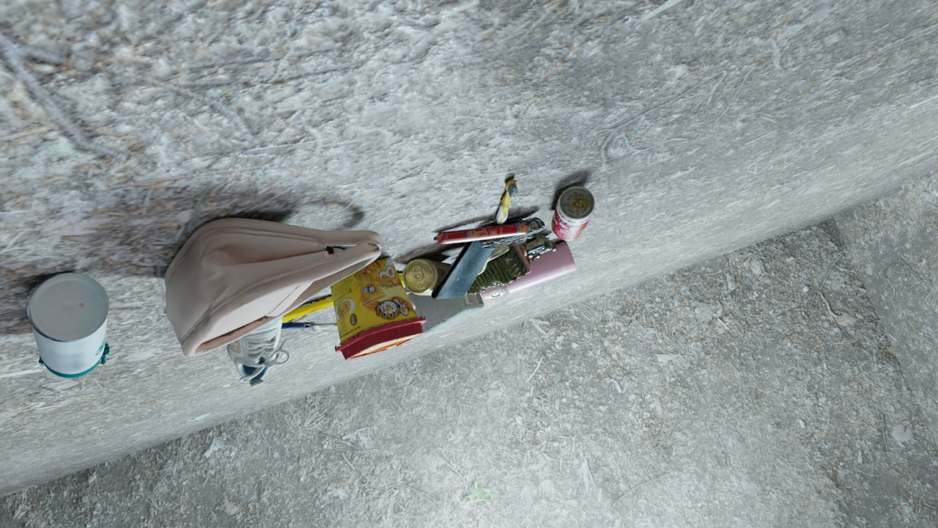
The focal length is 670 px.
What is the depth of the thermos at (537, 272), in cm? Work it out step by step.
Edges: (481, 293), (574, 258)
Physical size across the line of sight ≈ 19.9 cm
Apparent size = √((574 - 481)² + (293 - 258)²) = 99 px
Depth = focal length × physical size / apparent size = 670 × 19.9 / 99 = 134.7 cm
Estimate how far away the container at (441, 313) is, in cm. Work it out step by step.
Edges: (411, 301), (483, 301)
Physical size across the line of sight ≈ 14.2 cm
Apparent size = 483 - 411 = 72 px
Depth = focal length × physical size / apparent size = 670 × 14.2 / 72 = 132.1 cm
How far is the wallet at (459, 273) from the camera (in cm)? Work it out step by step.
Edges: (482, 241), (442, 299)
Physical size across the line of sight ≈ 11.3 cm
Apparent size = √((482 - 442)² + (299 - 241)²) = 70 px
Depth = focal length × physical size / apparent size = 670 × 11.3 / 70 = 108.2 cm
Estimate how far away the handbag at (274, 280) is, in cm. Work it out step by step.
Edges: (173, 328), (377, 234)
Physical size across the line of sight ≈ 24.7 cm
Apparent size = √((377 - 173)² + (328 - 234)²) = 225 px
Depth = focal length × physical size / apparent size = 670 × 24.7 / 225 = 73.6 cm
